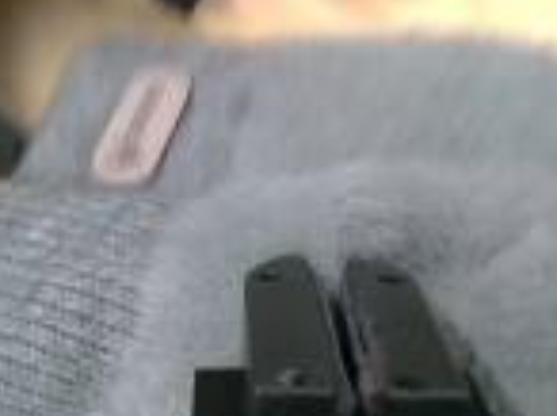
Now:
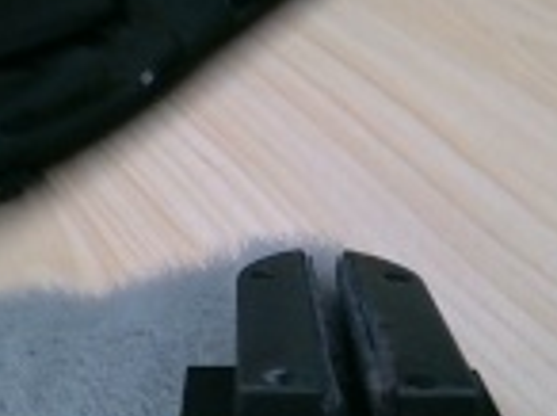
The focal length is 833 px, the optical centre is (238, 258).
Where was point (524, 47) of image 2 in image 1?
out of view
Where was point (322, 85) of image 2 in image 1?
out of view
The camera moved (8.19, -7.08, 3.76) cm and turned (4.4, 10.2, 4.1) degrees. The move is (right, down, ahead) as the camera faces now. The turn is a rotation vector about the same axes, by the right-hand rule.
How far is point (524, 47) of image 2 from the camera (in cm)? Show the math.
Same point in image 1: out of view, so can't triangulate
Depth by eye: about 26.7 cm
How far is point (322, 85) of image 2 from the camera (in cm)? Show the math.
Same point in image 1: out of view, so can't triangulate
Depth by eye: about 26.6 cm
